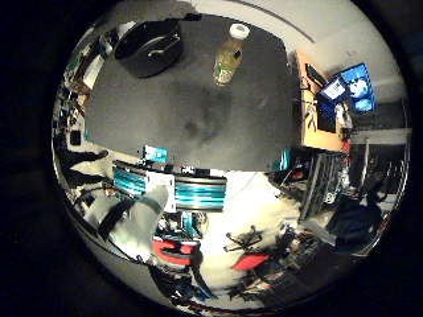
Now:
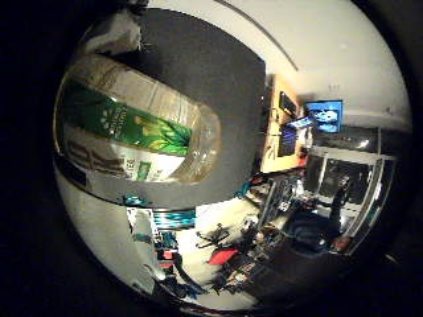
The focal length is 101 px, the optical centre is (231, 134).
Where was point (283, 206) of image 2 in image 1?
[329, 198]
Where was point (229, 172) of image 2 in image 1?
[265, 132]
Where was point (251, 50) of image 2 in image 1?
[267, 32]
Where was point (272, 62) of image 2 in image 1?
[290, 40]
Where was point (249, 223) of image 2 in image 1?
[285, 228]
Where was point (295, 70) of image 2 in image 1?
[312, 43]
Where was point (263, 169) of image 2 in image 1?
[304, 142]
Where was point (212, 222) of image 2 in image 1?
[244, 222]
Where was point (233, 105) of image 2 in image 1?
[260, 67]
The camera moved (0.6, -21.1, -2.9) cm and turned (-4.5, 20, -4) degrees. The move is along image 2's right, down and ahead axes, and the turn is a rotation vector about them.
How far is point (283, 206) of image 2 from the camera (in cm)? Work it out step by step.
In image 1: (329, 198)
Lens distortion: too large to triangulate
Estimated depth ≈ 82.9 cm
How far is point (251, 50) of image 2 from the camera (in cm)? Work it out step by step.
In image 1: (267, 32)
Lens distortion: too large to triangulate
Estimated depth ≈ 49.9 cm
